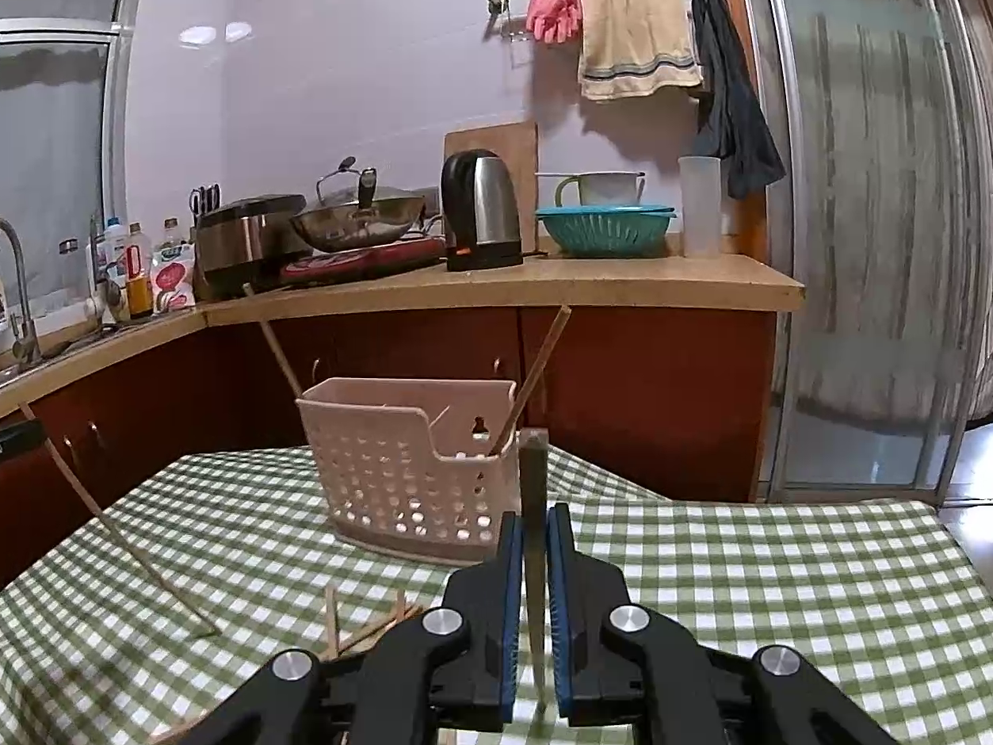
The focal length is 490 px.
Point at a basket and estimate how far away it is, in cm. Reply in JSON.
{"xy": [407, 484], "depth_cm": 37.5}
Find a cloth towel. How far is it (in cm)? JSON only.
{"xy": [636, 36], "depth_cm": 87.6}
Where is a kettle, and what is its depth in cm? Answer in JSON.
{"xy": [478, 194], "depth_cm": 81.4}
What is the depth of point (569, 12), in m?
0.872
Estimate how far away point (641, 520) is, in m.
0.443
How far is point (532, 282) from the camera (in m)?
0.670
